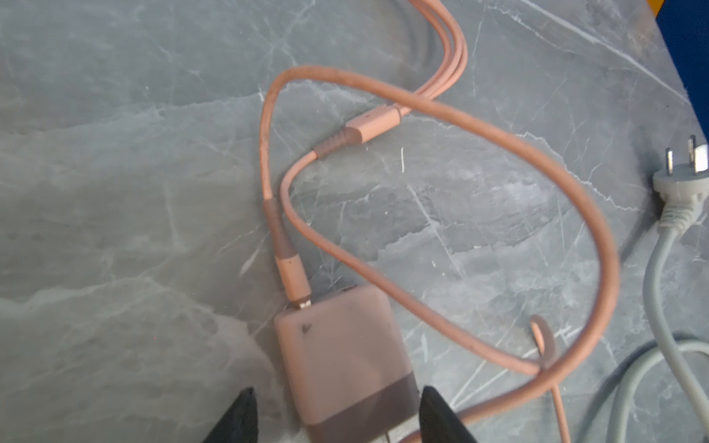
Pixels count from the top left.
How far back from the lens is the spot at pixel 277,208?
Depth: 0.125 m.
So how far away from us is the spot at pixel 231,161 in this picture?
Its depth is about 0.122 m.
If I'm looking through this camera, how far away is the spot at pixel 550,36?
Roughly 0.212 m from the viewpoint.
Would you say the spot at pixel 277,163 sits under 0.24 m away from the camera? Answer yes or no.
Yes
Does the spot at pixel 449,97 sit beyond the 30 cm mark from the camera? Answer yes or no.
No
